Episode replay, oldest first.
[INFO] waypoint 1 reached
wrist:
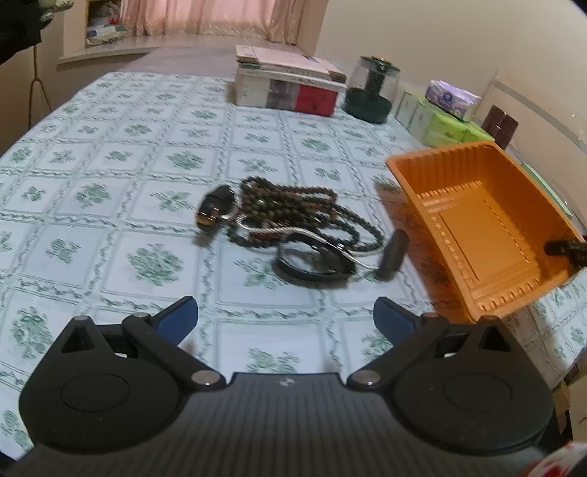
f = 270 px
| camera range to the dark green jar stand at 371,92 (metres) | 0.557 |
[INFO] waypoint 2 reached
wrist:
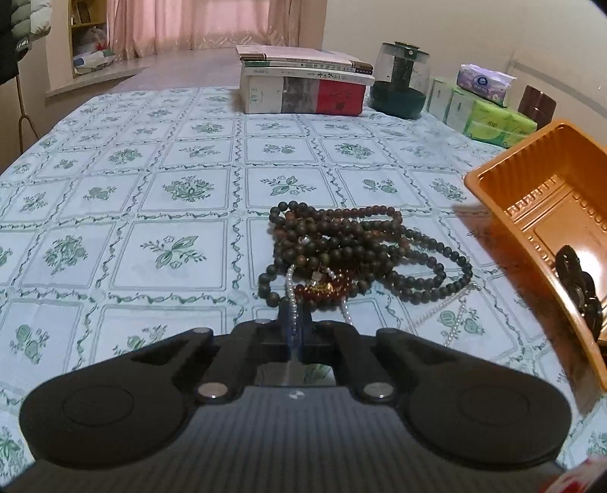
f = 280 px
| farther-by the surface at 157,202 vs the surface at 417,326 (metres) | 0.065 |
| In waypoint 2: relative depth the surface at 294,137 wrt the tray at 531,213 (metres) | 0.115 |
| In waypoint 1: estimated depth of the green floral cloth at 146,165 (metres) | 0.304 |
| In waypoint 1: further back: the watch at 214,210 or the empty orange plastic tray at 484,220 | empty orange plastic tray |
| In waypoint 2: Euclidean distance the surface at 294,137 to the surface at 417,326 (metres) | 0.285 |
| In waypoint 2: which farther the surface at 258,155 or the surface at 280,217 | surface at 258,155 |
